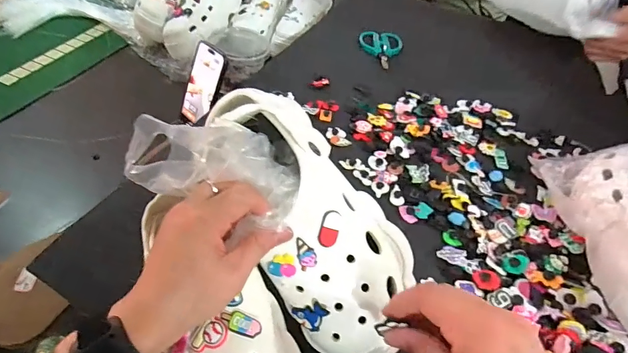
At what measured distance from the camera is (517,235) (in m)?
0.514

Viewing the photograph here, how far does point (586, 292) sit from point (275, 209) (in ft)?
1.203

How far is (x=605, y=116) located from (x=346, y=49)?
0.489 meters

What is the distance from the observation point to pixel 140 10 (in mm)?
869

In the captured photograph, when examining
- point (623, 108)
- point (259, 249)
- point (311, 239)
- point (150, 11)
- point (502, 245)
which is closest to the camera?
point (259, 249)

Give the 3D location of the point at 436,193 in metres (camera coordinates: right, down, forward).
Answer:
(0.157, 0.023, 0.546)

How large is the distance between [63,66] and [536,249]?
36.77 inches

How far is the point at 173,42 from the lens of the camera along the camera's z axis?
834 mm

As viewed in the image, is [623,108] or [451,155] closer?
[451,155]

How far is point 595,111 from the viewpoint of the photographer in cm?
79.2

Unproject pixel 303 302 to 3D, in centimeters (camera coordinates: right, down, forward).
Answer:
(-1.1, 10.6, 33.0)

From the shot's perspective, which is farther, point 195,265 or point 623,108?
point 623,108

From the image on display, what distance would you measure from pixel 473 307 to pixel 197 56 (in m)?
0.606

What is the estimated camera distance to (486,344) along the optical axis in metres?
0.225

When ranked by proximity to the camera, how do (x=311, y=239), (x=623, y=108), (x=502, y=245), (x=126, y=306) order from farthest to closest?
(x=623, y=108) > (x=502, y=245) > (x=311, y=239) > (x=126, y=306)

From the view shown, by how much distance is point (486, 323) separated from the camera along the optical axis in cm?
23.2

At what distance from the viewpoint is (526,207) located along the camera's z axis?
542 millimetres

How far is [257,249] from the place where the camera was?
0.289 meters

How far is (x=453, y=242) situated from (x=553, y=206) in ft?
0.479

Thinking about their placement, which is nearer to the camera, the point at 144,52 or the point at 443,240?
the point at 443,240

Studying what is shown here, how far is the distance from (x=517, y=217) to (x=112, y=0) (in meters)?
1.031

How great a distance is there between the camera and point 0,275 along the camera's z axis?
0.476 meters

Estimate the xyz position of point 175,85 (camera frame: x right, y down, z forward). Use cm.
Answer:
(-30.6, -20.0, 83.9)
